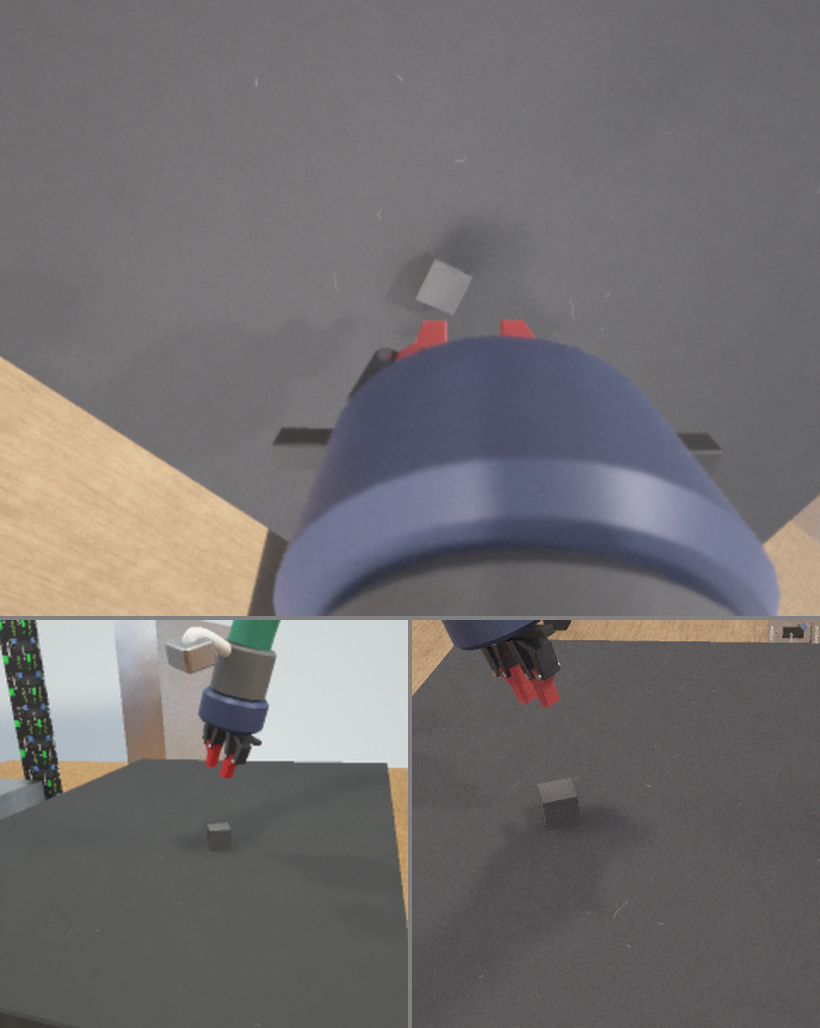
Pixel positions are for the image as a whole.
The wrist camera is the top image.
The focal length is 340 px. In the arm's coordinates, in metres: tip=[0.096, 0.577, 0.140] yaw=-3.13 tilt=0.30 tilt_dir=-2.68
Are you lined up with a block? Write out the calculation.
Block: pixel (439, 283)
Spot straight below the gripper: (430, 284)
Offset right in the picture ≈ 0.006 m
Offset up in the picture ≈ 0.000 m
Picture right, in the arm's axes = (cos(yaw), sin(yaw)) = (cos(-3.13), sin(-3.13)) = (-1.000, -0.012)
Picture up, in the arm's axes = (-sin(yaw), cos(yaw)) = (0.012, -1.000)
Move = offset right × picture right + offset up × picture up = 0.006 × (-1.000, -0.012) + 0.000 × (0.012, -1.000) = (-0.006, 0.000) m
Target = tip + move = (0.096, 0.577) + (-0.006, 0.000) = (0.090, 0.577) m
Distance to move = √((-0.006)² + 0.000²) = 0.006 m
Lined up (within 0.02 m)? 0.006 < 0.02, so yes
